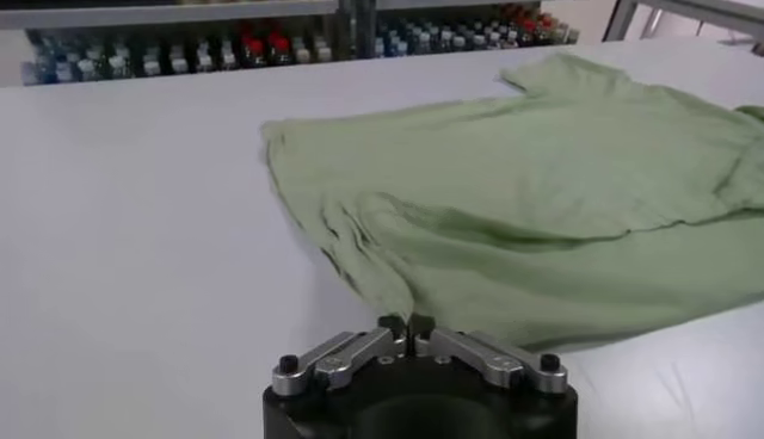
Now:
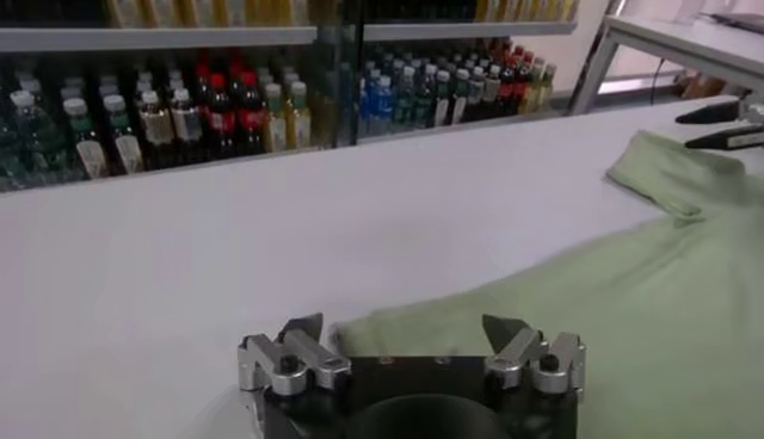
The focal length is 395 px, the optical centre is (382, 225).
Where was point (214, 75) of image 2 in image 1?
[254, 42]
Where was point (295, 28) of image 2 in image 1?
[319, 0]
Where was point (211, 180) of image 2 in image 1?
[210, 79]
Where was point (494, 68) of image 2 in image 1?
[512, 34]
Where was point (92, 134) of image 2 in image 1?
hidden
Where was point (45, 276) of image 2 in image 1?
[111, 113]
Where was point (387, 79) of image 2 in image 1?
[404, 44]
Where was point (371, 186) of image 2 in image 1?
[311, 84]
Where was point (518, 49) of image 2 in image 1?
[542, 16]
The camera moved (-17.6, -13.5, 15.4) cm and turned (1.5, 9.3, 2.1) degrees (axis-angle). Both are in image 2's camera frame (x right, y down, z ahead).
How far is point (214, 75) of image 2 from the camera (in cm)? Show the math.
Match in image 1: (254, 42)
Lens distortion: small
Without the rotation = (254, 42) rotated by (-1.5, -9.3, -2.1) degrees = (174, 48)
Disparity in x = 174 - 214 = -40 px
Pixels from centre = 174 - 382 = -208 px
Depth = (focal length × move right - pixels from centre × move ahead) / disparity = (395 × (-17.6) - (-208) × 15.4) / (-40) = (-6952 - (-3203.2)) / (-40) = -3748.8 / (-40) = 93.7 cm
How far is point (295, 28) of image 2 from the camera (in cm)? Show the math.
Match in image 1: (319, 0)
Lens distortion: small
Without the rotation = (319, 0) rotated by (-1.5, -9.3, -2.1) degrees = (244, 8)
Disparity in x = 244 - 295 = -51 px
Pixels from centre = 244 - 382 = -138 px
Depth = (focal length × move right - pixels from centre × move ahead) / disparity = (395 × (-17.6) - (-138) × 15.4) / (-51) = (-6952 - (-2125.2)) / (-51) = -4826.8 / (-51) = 94.6 cm
